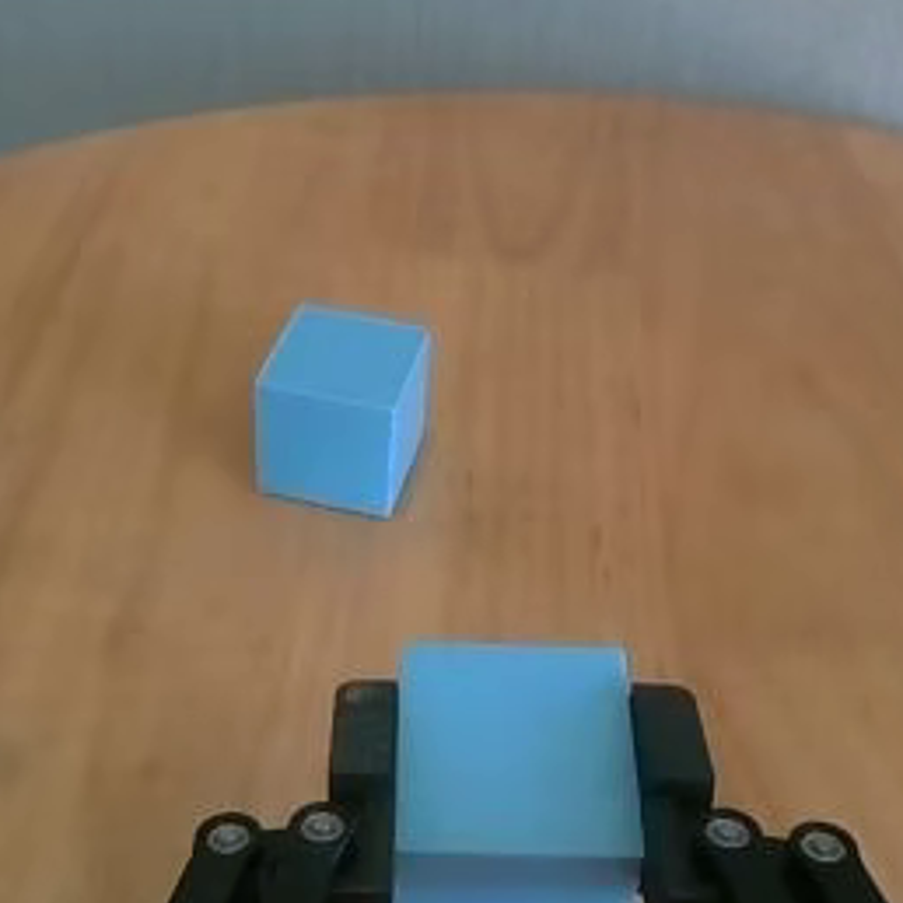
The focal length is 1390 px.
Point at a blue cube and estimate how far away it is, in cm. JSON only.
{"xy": [341, 390], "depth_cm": 28.2}
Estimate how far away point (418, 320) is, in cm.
35.9
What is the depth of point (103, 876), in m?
0.223
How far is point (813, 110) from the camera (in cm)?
48.4
